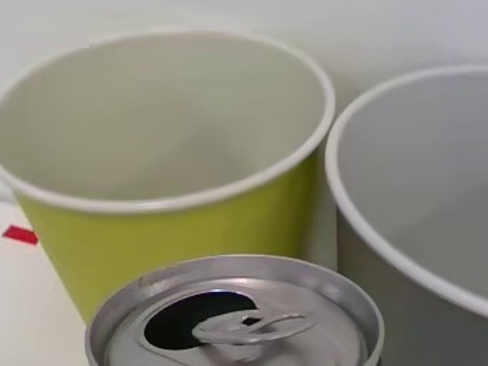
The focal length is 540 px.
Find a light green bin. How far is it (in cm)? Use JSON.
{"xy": [161, 155], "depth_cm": 44.2}
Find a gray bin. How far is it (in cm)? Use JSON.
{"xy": [470, 236], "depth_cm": 39.2}
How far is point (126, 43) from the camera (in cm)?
38.4
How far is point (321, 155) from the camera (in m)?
0.332
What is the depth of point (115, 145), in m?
0.421
